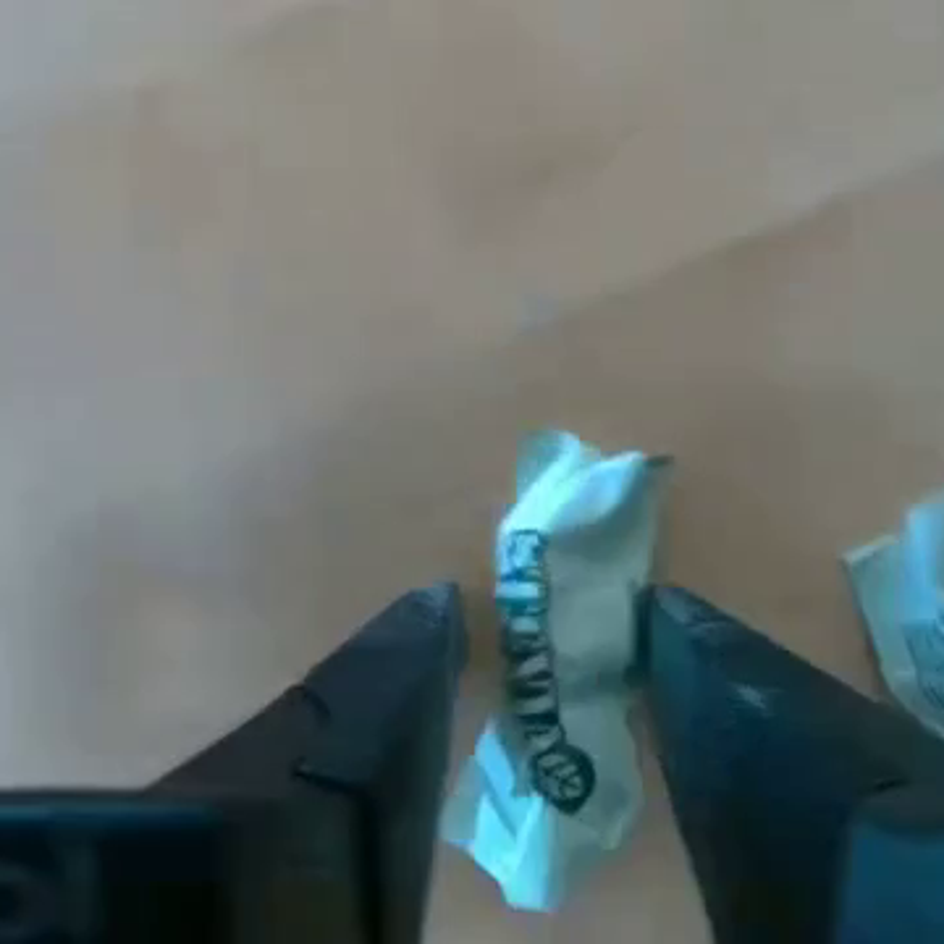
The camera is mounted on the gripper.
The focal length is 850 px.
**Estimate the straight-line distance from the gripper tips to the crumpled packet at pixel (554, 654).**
Roughly 0.4 inches

